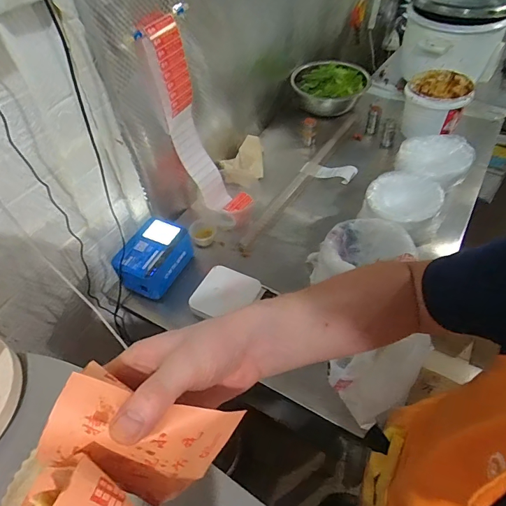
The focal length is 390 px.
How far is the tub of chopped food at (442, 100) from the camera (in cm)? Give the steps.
Endpoints: (404, 95), (473, 95)
Real span ≈ 18.9 cm
Span in pixels = 473 − 404 = 69 px
Distance from the camera = focal length × real span ÷ span in pixels = 390 × 18.9 ÷ 69 = 106.8 cm
